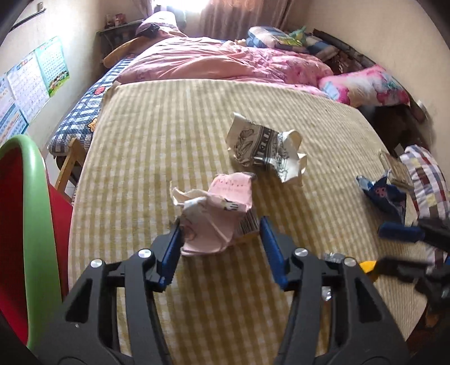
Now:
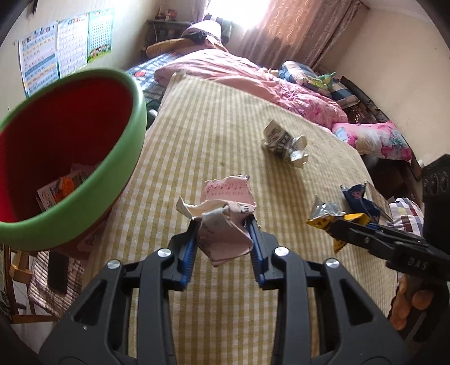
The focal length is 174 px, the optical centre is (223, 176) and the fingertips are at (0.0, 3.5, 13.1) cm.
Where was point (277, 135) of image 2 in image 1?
[249, 139]
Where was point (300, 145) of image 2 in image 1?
[291, 148]
